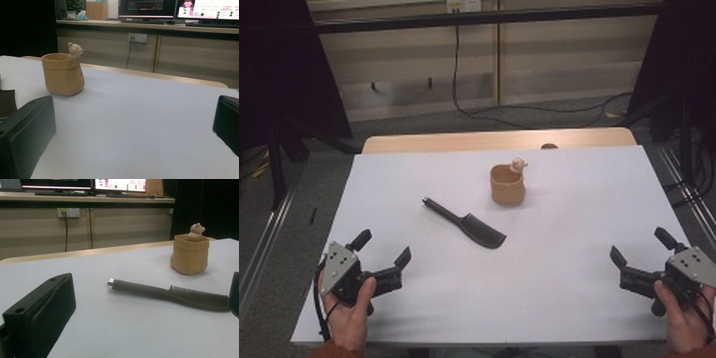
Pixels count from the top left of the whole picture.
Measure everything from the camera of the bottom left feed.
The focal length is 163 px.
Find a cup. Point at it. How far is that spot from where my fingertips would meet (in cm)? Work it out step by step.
Where the fingertips would meet: pixel (149, 279), depth ≈ 11.4 cm
Cup: pixel (189, 253), depth ≈ 34.0 cm
Ahead = object depth − fingertip depth = 34.0 − 11.4 = 22.6 cm
Right of the fingertips ≈ 10.3 cm
Down from the fingertips ≈ -3.8 cm
Distance = √(ahead² + right² + down²) = √(22.6² + 10.3² + (-3.8)²) = 25.1 cm
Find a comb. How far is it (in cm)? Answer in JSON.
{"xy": [171, 294], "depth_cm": 27.7}
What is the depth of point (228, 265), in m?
0.431
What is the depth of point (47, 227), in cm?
128.7
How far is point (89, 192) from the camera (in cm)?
161.2
